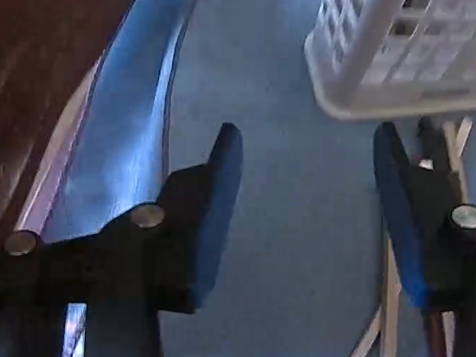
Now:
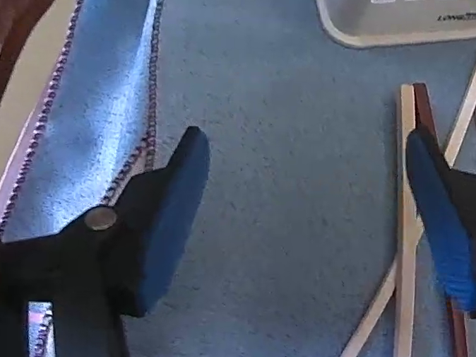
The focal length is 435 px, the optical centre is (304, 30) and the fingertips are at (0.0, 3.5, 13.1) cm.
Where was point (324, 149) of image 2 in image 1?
[318, 209]
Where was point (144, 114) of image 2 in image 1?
[156, 171]
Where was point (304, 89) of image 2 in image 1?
[300, 155]
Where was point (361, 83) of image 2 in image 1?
[351, 151]
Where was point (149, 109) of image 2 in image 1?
[161, 167]
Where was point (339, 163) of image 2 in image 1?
[331, 222]
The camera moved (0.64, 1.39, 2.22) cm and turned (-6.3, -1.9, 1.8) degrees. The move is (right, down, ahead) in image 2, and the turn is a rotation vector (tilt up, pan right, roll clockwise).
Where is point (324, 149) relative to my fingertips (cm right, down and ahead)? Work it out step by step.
In image 1: (318, 209)
Lens distortion: too large to triangulate
Estimated depth ~ 17.4 cm
Right of the camera ~ 0.9 cm
Down from the camera ~ 4.9 cm
From the fingertips = (right, down, depth) - fingertips = (0.9, 4.9, 17.4) - (0.0, 3.5, 13.1) = (0.9, 1.4, 4.3) cm
Between the fingers? no
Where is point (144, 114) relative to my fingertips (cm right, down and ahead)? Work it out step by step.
In image 1: (156, 171)
Lens distortion: large, but it mostly cancels out here
Corrected for the turn = (156, 171) rotated by (6.3, 1.9, -1.8) degrees = (180, 123)
Parallax in x = 180 - 144 = 36 px
Pixels from centre = 180 - 304 = -124 px
Depth = (focal length * move right - pixels from centre * move ahead) / parallax = (435 * 0.64 - (-124) * 2.22) / 36 = (278.4 - (-275.28)) / 36 = 553.68 / 36 = 15.4 cm
Right of the camera ~ -6.0 cm
Down from the camera ~ 3.2 cm
From the fingertips = (right, down, depth) - fingertips = (-6.0, 3.2, 15.4) - (0.0, 3.5, 13.1) = (-6.0, -0.3, 2.3) cm
Between the fingers? no
